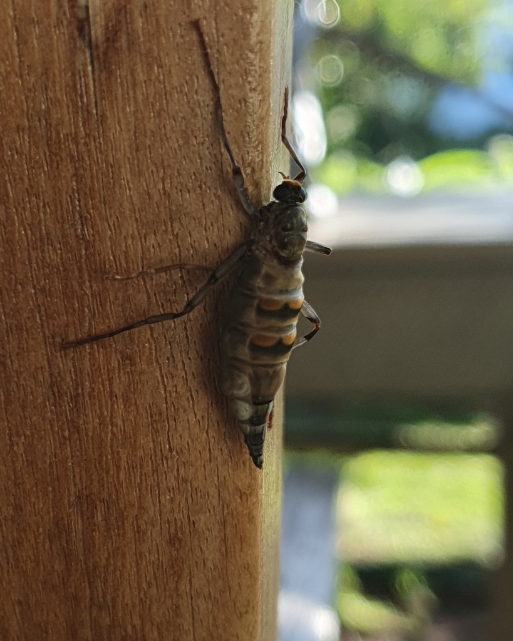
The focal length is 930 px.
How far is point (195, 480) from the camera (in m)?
0.066
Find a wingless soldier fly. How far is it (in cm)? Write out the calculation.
Location: (257, 293)
Edges: (198, 24), (257, 466)
Size in pixels = √((257 − 198)² + (466 − 24)²) = 446 px
Actual size ≈ 3.4 cm
Depth = focal length × actual size / size in pixels = 930 × 3.4 / 446 = 7.1 cm
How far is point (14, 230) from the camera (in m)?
0.063
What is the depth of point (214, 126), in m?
0.062
